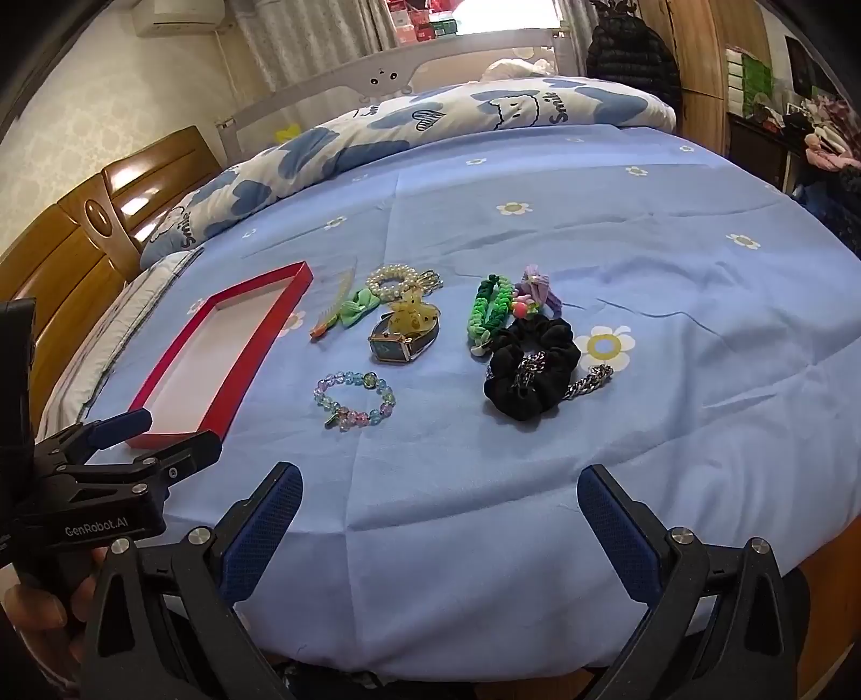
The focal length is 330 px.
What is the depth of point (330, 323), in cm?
32.0
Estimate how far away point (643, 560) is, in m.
0.060
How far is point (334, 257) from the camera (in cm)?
44.8
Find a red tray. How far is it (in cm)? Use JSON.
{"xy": [195, 390], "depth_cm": 31.6}
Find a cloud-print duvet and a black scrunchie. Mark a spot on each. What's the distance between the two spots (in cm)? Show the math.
Cloud-print duvet: at (375, 132), depth ≈ 77.7 cm
Black scrunchie: at (521, 402), depth ≈ 18.8 cm
Offset in the image plane ≈ 74.9 cm
Depth offset = 77.7 - 18.8 = 58.9 cm
Total distance = √(offset in the image plane² + depth offset²) = √(74.9² + 58.9²) = 95.3 cm
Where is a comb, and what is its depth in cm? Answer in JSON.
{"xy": [327, 319], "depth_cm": 32.1}
